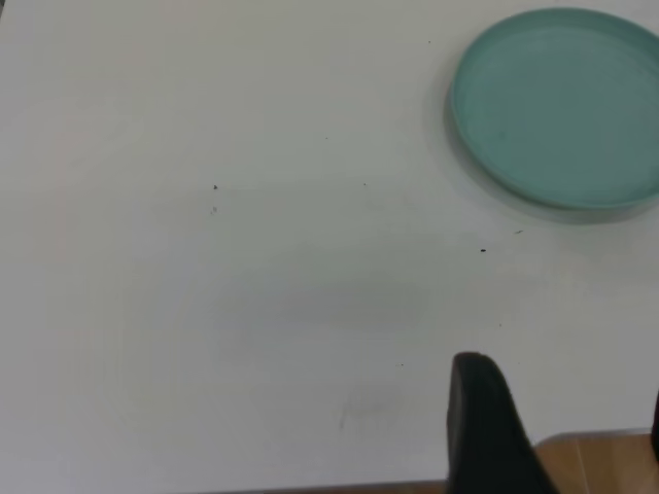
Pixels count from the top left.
the surface at (3, 407) further than 300 millimeters from cam
Yes or no?
Answer:
Yes
the surface at (542, 334) further than 800 millimeters from cam
Yes or no?
Answer:
No
the green plate at (561, 102) further than 400 millimeters from cam
Yes or no?
Answer:
Yes
